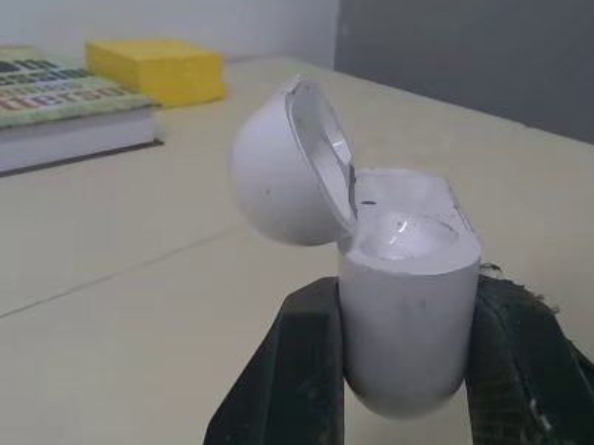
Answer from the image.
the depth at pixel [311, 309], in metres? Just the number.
0.079
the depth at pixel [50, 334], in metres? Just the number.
0.270
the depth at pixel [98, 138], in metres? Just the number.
0.473
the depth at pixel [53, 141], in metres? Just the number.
0.449
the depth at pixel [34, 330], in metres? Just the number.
0.271
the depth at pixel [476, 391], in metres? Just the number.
0.080
